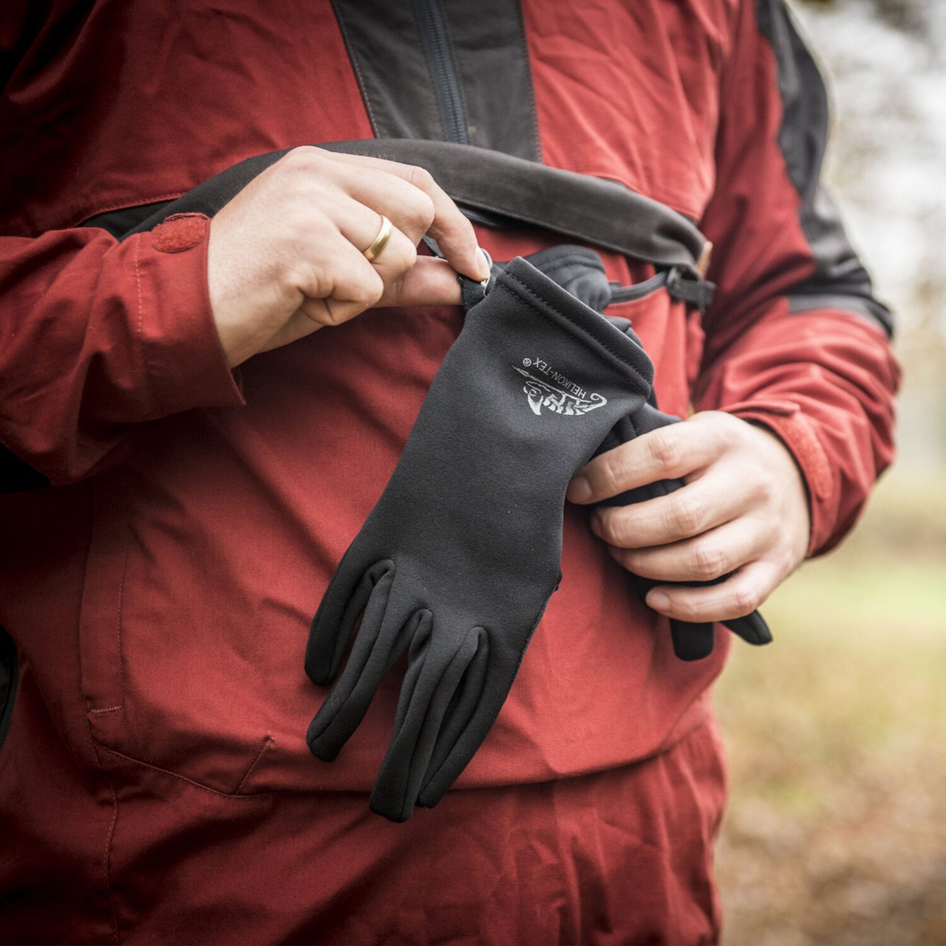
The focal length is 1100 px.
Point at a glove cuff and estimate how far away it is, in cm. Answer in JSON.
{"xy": [579, 321], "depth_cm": 50.4}
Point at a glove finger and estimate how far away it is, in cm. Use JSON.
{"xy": [419, 723], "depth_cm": 48.2}
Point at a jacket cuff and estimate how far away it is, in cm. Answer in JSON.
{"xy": [180, 320], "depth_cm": 45.8}
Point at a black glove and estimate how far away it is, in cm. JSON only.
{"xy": [468, 531], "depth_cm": 49.4}
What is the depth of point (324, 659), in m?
0.49
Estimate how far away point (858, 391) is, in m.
0.66
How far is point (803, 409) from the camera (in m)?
0.63
